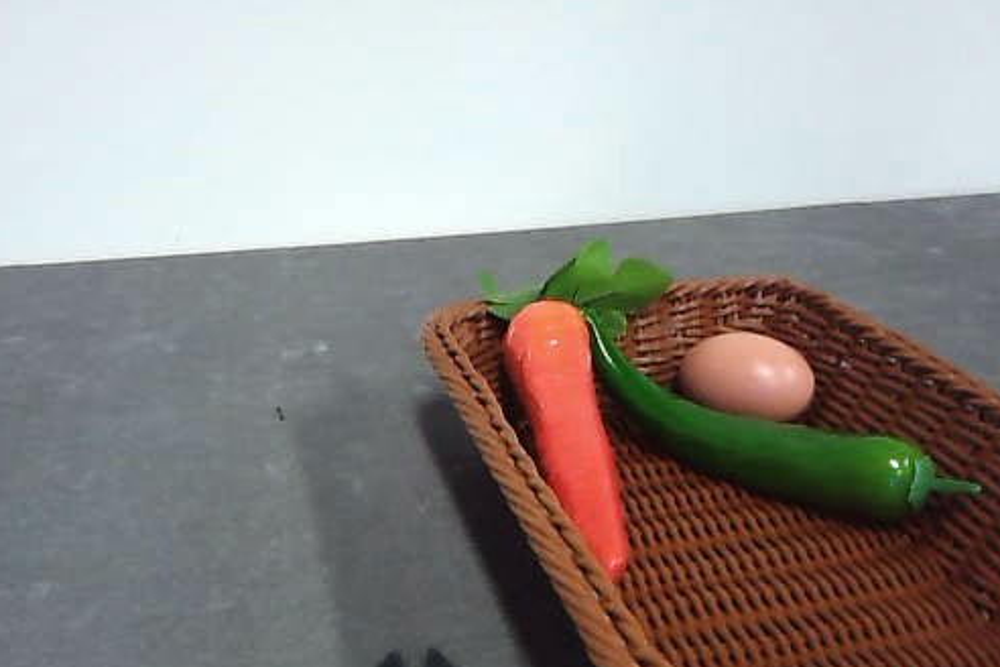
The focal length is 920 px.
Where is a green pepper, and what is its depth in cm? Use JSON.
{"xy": [767, 452], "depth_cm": 36.7}
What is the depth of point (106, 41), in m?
0.640
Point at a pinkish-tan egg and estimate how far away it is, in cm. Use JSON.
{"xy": [746, 373], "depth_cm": 40.8}
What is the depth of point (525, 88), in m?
0.711
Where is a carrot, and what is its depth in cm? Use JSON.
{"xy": [574, 423], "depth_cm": 36.3}
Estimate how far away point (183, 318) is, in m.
0.603
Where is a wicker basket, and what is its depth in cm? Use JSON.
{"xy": [809, 657], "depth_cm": 30.0}
